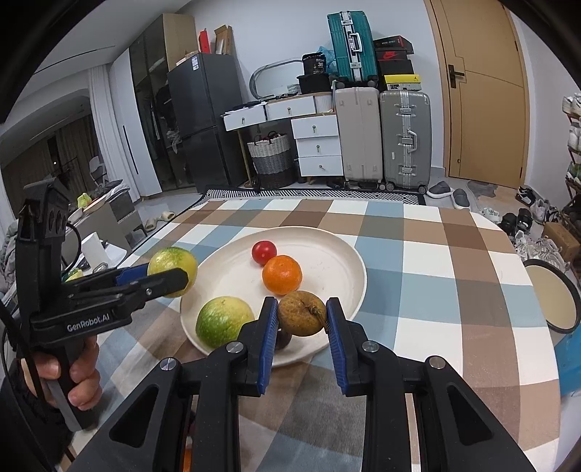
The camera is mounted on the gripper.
<question>Okay, the red tomato located at [264, 251] versus the checked tablecloth located at [436, 291]: which one's closer to the camera? Answer in a sentence.</question>
<answer>Comparing the red tomato located at [264, 251] and the checked tablecloth located at [436, 291], the smaller distance from the camera belongs to the checked tablecloth.</answer>
<question>Calculate the distance from the small brown fruit located at [301, 313] to the spot at pixel [345, 324]. Answer in a sentence.</question>
<answer>The Euclidean distance from the small brown fruit located at [301, 313] to the spot at pixel [345, 324] measures 2.4 cm.</answer>
<question>What's the camera depth reading for the small brown fruit located at [301, 313]? Answer in a sentence.</question>
<answer>From where the picture was taken, the small brown fruit located at [301, 313] is about 10.9 cm away.</answer>
<question>From the camera's viewpoint, is the green fruit located at [224, 321] closer in than the spot at pixel [256, 214]? (Y/N)</question>
<answer>Y</answer>
<question>What is the depth value of the spot at pixel [303, 194]? Answer in a sentence.</question>
<answer>The camera sees the spot at pixel [303, 194] at a depth of 163.9 cm.</answer>
<question>Is the spot at pixel [453, 171] or is the spot at pixel [425, 126] the farther one from the camera? Answer in a sentence.</question>
<answer>Of the spot at pixel [453, 171] and the spot at pixel [425, 126], the camera is farther from the spot at pixel [453, 171].</answer>
<question>Distance of the spot at pixel [305, 435] from the lens? Answer in a sentence.</question>
<answer>Looking through the camera, the spot at pixel [305, 435] is about 11.8 cm away.</answer>
<question>Camera distance of the spot at pixel [345, 324]? Answer in a sentence.</question>
<answer>Along the camera's viewing axis, the spot at pixel [345, 324] is 9.5 cm out.</answer>
